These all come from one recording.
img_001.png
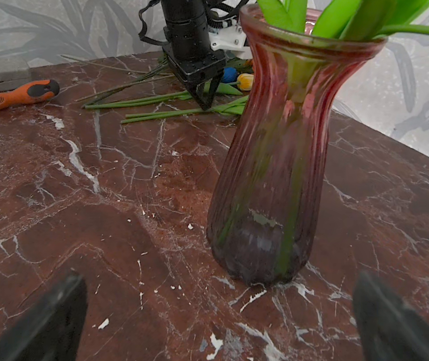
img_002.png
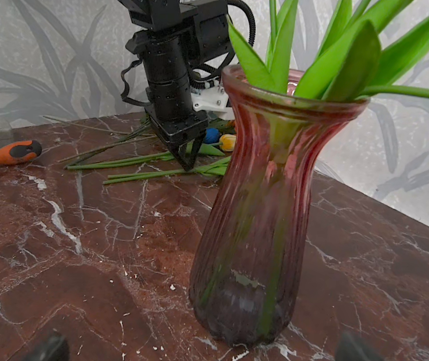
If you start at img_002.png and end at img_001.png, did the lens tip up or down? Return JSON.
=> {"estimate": "down"}
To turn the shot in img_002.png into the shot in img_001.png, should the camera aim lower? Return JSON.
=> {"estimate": "yes"}
